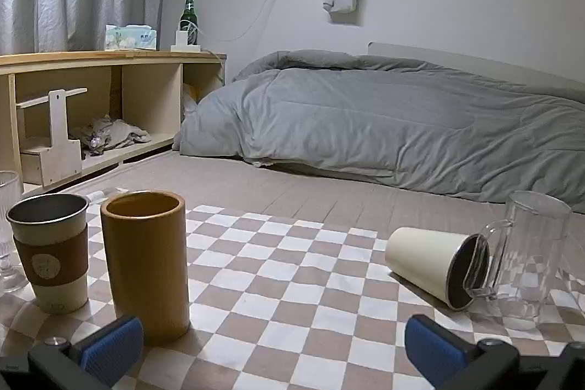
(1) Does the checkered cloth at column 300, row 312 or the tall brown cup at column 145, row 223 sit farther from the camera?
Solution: That's the checkered cloth.
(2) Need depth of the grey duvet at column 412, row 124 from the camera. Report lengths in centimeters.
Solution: The camera is 111.0 cm from the grey duvet at column 412, row 124.
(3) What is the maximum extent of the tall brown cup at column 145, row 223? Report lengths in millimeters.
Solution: close to 135 mm
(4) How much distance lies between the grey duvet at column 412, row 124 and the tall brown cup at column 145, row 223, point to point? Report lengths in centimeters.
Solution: ~98.4 cm
